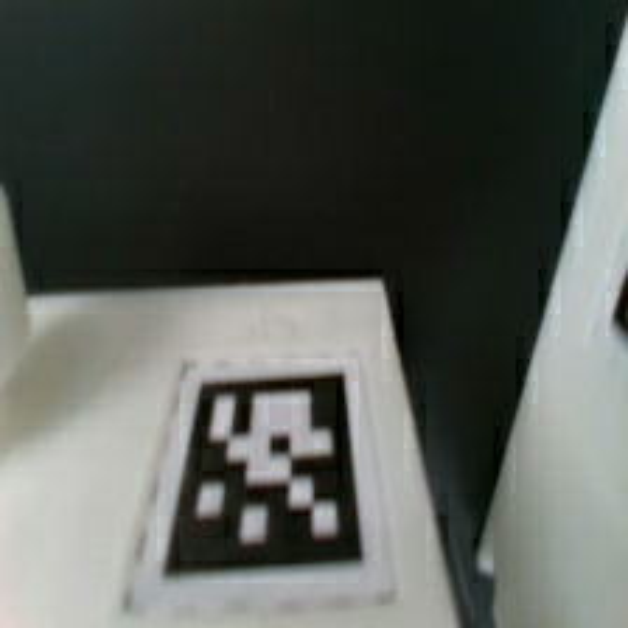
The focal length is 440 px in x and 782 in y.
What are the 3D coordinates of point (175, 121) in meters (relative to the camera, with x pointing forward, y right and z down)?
(0.082, -0.026, -0.019)

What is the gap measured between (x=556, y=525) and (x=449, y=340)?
2.7 centimetres

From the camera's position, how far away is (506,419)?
0.313 feet

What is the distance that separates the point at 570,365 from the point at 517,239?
0.64 inches

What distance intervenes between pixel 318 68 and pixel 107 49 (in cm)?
3.7

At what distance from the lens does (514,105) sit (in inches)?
3.18

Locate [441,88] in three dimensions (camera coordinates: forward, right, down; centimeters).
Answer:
(8.0, 2.2, -2.3)

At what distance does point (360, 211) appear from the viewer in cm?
8.6

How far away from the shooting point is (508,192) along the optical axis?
3.32 inches

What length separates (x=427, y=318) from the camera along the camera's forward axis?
0.297 feet

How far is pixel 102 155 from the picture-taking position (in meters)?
0.083

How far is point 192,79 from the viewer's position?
0.264 feet

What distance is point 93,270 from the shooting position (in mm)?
88

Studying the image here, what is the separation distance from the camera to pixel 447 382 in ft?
0.307

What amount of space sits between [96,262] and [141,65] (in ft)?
0.080

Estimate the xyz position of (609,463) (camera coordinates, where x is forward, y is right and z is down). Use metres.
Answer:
(0.068, 0.045, 0.013)
